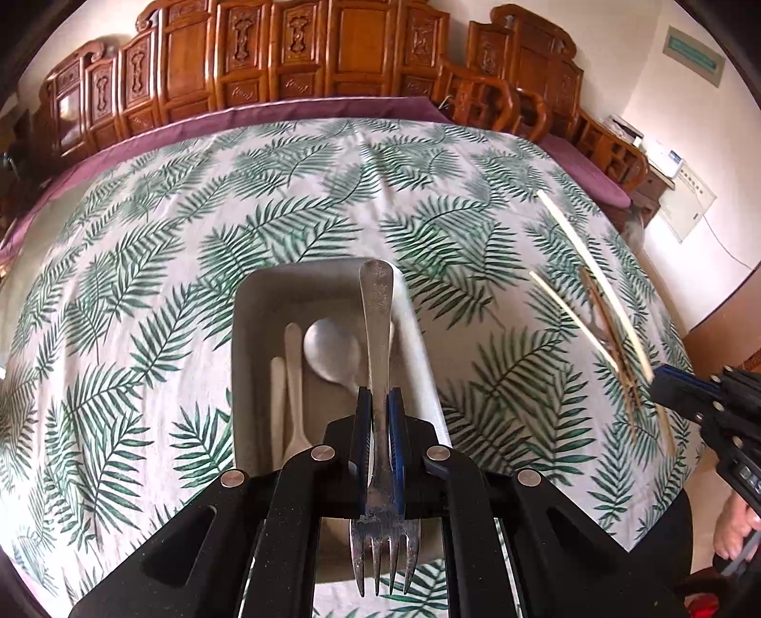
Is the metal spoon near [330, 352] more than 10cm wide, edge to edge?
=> no
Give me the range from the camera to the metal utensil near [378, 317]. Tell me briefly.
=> I'd say 14.1cm.
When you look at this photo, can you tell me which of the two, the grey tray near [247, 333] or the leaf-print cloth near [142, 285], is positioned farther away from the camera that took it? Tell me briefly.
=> It would be the leaf-print cloth.
